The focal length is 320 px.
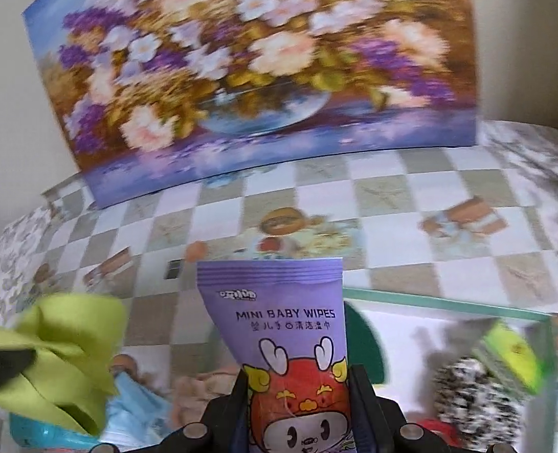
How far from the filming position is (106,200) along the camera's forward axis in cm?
46.5

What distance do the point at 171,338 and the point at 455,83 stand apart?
1.452ft

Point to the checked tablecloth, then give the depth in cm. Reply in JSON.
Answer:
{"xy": [396, 195], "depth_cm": 33.4}

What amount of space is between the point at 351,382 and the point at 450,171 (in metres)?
0.331

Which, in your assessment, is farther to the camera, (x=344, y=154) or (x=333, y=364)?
(x=344, y=154)

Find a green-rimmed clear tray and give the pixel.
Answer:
(447, 304)

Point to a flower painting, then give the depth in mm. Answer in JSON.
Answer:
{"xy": [253, 47], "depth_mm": 332}

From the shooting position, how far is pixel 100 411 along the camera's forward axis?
110mm

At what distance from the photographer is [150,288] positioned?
1.109 ft

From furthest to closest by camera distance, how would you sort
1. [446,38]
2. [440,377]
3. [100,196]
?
1. [100,196]
2. [446,38]
3. [440,377]

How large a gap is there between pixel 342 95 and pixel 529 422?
390mm

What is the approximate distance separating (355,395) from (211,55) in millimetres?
382

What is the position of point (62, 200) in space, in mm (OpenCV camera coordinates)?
(-433, -75, 523)

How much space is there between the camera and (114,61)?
1.116 ft

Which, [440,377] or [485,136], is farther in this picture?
[485,136]

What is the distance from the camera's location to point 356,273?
285 millimetres

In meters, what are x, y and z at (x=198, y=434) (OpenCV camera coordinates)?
(-0.022, 0.052, 0.067)

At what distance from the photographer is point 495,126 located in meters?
0.388

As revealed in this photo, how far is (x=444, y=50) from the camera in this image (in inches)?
11.92

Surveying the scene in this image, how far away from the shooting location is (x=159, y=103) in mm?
376
